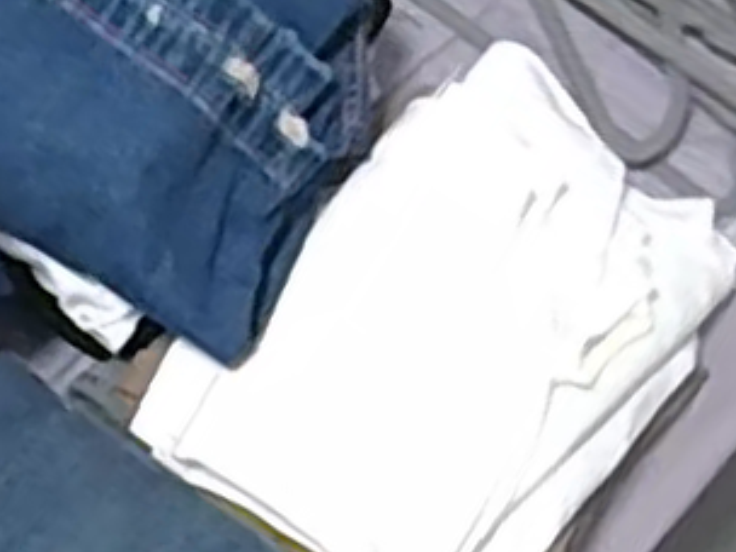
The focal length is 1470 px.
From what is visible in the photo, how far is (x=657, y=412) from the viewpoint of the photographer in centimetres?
85.2

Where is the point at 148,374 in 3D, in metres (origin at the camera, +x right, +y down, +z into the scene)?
(-0.125, 0.056, 0.827)

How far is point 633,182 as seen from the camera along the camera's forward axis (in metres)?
0.920

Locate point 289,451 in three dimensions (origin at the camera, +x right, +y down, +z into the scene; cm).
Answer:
(-4.3, 9.5, 79.8)

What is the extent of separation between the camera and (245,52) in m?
0.795

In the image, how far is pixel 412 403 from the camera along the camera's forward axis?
809 millimetres

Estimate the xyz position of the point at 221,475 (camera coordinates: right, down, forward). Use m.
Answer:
(-0.080, 0.109, 0.794)

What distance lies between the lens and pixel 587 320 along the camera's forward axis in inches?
32.82

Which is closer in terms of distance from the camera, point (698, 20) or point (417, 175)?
point (417, 175)

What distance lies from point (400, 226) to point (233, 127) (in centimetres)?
11.9

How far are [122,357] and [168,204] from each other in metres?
0.116

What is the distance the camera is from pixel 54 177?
2.504ft

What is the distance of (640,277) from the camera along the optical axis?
2.845 feet

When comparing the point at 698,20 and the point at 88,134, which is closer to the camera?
the point at 88,134

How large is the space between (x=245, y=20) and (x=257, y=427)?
0.222 metres

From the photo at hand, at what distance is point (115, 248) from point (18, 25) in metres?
0.139

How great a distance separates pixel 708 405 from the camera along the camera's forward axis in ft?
3.054

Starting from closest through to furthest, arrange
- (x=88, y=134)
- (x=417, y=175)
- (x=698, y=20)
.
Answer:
(x=88, y=134) → (x=417, y=175) → (x=698, y=20)

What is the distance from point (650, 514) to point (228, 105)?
0.356 meters

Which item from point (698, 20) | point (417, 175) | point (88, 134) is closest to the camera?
point (88, 134)

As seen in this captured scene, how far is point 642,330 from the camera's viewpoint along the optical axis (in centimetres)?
85.4

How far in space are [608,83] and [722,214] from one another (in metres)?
0.109
